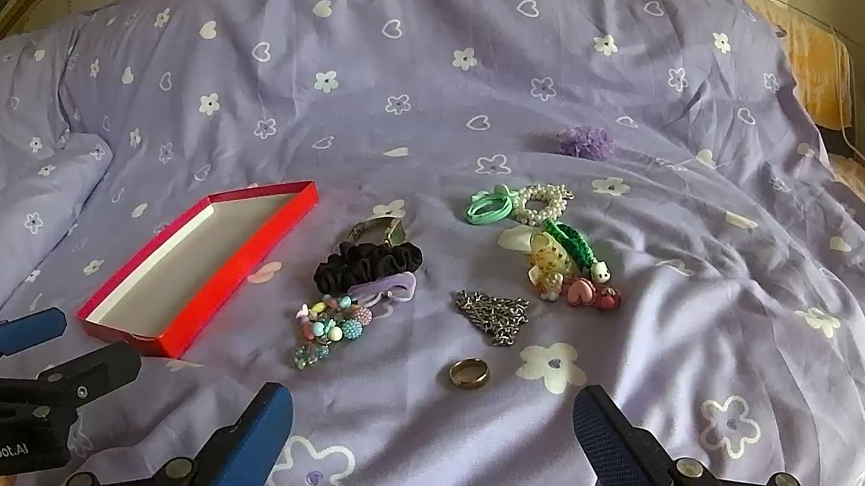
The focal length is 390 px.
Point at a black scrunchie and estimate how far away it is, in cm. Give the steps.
Position in the image: (359, 264)
Edges: (314, 276), (415, 245)
Size in the image = √((415 - 314)² + (276 - 245)²) = 106 px
Actual size ≈ 8.7 cm
Distance from the camera = focal length · actual size / size in the image = 390 · 8.7 / 106 = 32.0 cm
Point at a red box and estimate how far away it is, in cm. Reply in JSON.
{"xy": [155, 304], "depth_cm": 36.0}
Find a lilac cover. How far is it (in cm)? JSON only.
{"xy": [186, 83], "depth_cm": 58.9}
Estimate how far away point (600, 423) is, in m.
0.091
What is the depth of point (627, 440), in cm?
7.7
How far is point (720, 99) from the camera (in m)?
0.489
